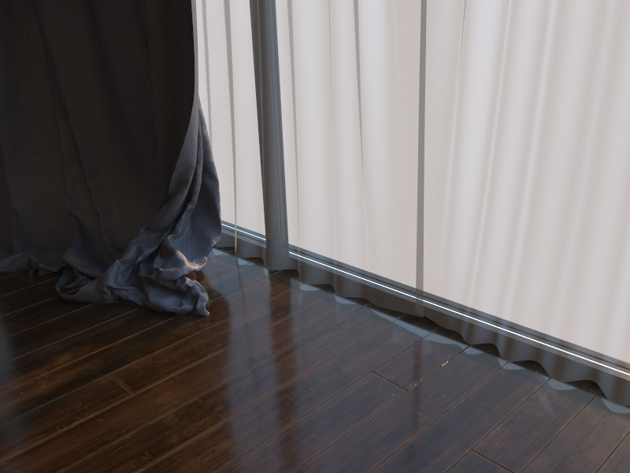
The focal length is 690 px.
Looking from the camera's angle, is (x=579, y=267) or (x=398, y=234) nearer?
(x=579, y=267)

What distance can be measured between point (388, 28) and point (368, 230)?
1.96 feet

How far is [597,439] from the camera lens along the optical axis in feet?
5.31

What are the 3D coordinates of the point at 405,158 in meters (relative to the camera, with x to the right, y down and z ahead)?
(0.26, -0.22, 1.95)

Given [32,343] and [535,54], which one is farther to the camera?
[32,343]

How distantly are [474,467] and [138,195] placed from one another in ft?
5.33

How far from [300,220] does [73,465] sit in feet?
3.17

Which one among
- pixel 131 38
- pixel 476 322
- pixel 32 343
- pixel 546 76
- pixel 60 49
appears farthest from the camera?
pixel 60 49

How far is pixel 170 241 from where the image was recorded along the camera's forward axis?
2.41m

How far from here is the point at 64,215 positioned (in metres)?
2.75

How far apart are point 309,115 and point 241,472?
1.05m

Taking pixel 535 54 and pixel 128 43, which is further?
pixel 128 43

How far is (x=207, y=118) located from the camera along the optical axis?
2.52m

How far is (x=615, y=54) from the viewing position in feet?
4.72

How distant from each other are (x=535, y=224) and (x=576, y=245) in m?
0.12

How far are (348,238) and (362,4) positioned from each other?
73 centimetres

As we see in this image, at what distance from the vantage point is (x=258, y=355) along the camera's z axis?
2034 mm

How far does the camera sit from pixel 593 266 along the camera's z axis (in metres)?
1.66

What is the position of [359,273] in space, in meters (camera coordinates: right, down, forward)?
(0.14, 0.12, 2.25)

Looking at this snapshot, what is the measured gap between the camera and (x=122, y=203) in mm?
2673

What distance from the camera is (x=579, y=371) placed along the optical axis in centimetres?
180

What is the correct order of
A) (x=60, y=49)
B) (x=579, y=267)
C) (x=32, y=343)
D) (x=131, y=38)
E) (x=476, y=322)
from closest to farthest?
(x=579, y=267), (x=476, y=322), (x=32, y=343), (x=131, y=38), (x=60, y=49)

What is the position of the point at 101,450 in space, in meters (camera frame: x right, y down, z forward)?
(-0.49, 0.50, 1.72)
